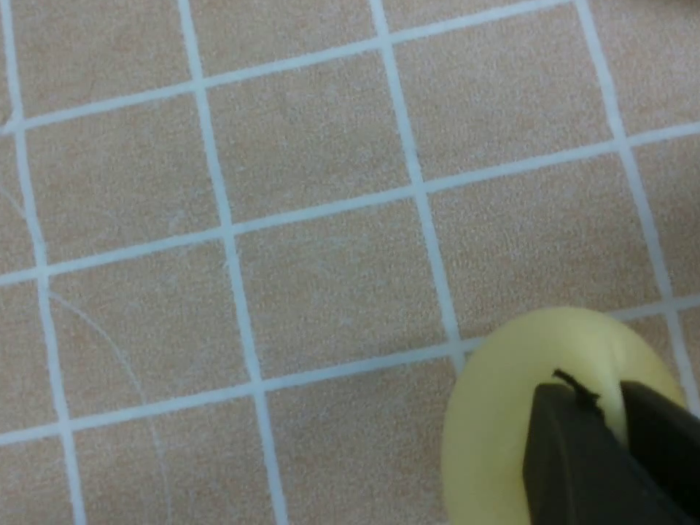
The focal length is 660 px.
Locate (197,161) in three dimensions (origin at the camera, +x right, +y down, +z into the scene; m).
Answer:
(-0.039, -0.026, 0.167)

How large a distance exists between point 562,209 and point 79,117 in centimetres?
12.4

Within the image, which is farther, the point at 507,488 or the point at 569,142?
the point at 569,142

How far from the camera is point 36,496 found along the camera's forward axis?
0.519 ft

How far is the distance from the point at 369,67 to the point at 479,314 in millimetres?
67

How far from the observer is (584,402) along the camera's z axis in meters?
0.11

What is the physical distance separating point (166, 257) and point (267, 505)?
0.07m

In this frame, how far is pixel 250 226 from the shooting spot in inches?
6.43

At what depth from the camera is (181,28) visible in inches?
6.82

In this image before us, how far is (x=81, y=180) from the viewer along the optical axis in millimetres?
169

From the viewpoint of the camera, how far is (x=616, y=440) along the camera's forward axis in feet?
0.32

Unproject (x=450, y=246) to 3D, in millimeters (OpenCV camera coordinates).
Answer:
(24, -4, 158)

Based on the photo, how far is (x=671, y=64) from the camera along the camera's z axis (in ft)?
0.52

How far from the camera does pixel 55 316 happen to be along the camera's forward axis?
16.4cm

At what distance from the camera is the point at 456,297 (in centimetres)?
15.6

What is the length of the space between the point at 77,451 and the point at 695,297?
0.490 ft

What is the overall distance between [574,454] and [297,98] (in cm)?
11.0

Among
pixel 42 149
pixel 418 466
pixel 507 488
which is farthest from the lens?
pixel 42 149

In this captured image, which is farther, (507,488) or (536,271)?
(536,271)

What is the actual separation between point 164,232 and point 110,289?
0.02m

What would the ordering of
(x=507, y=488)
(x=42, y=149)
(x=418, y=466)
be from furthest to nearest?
(x=42, y=149) > (x=418, y=466) > (x=507, y=488)

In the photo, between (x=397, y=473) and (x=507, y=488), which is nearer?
(x=507, y=488)

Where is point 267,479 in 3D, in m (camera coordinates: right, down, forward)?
(-0.019, 0.051, 0.154)
